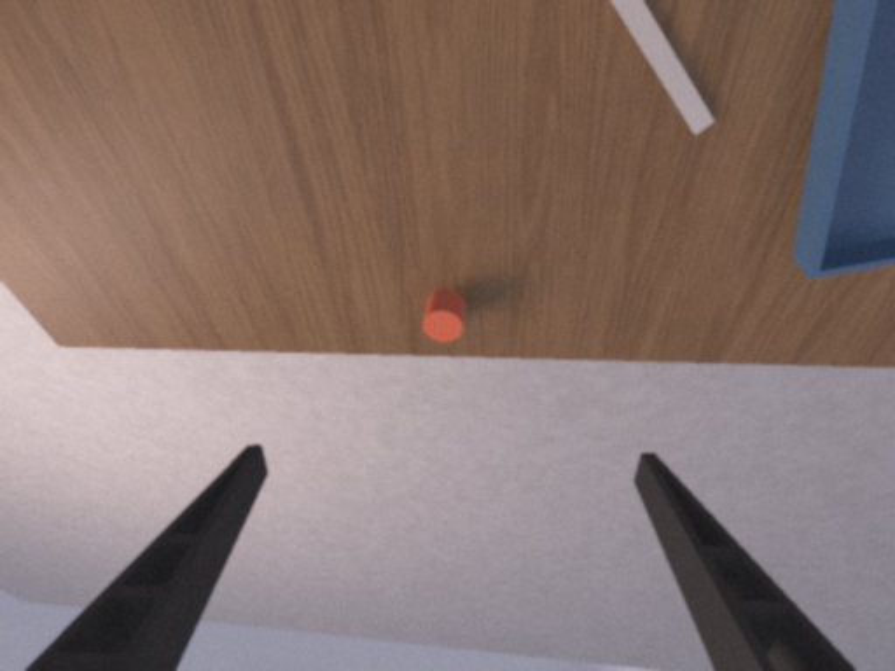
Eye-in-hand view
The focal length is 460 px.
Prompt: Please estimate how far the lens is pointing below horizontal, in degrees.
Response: 47

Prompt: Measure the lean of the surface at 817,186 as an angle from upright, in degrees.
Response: 0

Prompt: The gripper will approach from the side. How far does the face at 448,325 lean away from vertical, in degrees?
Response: 89

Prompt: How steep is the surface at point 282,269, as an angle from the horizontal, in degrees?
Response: 0

